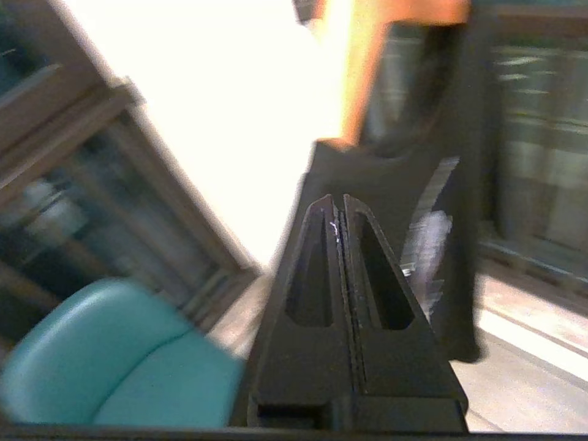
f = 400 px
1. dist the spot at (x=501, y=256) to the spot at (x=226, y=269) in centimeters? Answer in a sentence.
The Euclidean distance from the spot at (x=501, y=256) to the spot at (x=226, y=269) measures 92.9 centimetres.
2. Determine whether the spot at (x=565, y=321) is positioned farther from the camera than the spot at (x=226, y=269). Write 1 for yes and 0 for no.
0
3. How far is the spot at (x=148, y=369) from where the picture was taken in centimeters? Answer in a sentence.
The distance from the camera to the spot at (x=148, y=369) is 102.9 centimetres.
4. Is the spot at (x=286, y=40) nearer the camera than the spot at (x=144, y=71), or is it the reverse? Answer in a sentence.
From the camera's viewpoint, the closer of the spot at (x=286, y=40) and the spot at (x=144, y=71) is the spot at (x=144, y=71).
